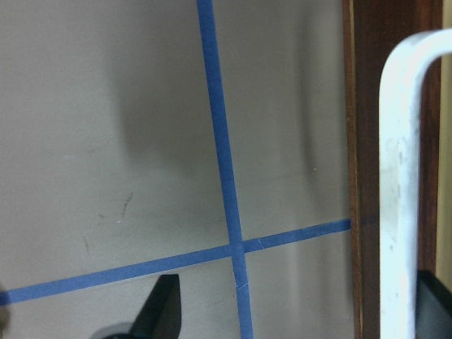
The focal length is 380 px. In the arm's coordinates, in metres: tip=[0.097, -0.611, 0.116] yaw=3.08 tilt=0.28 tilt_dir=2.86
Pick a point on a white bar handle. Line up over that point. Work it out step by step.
White bar handle: pixel (409, 60)
Where the gripper would land: (234, 197)
Error right in the image ~ 0.039 m
Error up in the image ~ 0.090 m
Image right, in the arm's axes = (cos(yaw), sin(yaw)) = (cos(3.08), sin(3.08)) = (-0.998, 0.062)
Image up, in the arm's axes = (-sin(yaw), cos(yaw)) = (-0.062, -0.998)
Move = error right * image right + error up * image up = 0.039 * (-0.998, 0.062) + 0.090 * (-0.062, -0.998) = (-0.045, -0.087) m
Target = tip + move = (0.097, -0.611) + (-0.045, -0.087) = (0.052, -0.698) m
Distance to move = sqrt((-0.045)**2 + (-0.087)**2) = 0.098 m
Lined up to begin with (within 0.02 m)? 0.098 >= 0.02, so no
